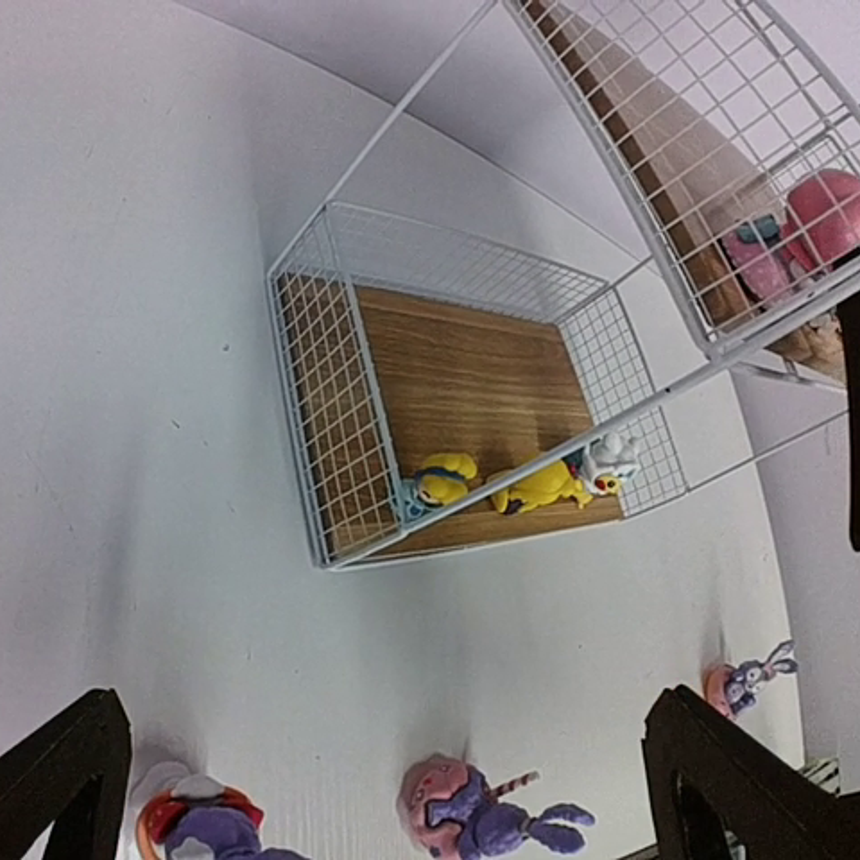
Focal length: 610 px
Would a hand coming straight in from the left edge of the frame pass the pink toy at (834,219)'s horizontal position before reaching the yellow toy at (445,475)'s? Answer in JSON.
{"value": "no"}

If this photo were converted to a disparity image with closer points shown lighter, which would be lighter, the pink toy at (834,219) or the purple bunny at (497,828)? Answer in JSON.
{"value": "the pink toy"}

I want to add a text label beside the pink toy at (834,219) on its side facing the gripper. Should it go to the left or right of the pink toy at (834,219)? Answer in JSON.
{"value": "left"}

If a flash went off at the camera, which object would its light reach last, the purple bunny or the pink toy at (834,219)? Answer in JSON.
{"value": "the purple bunny"}

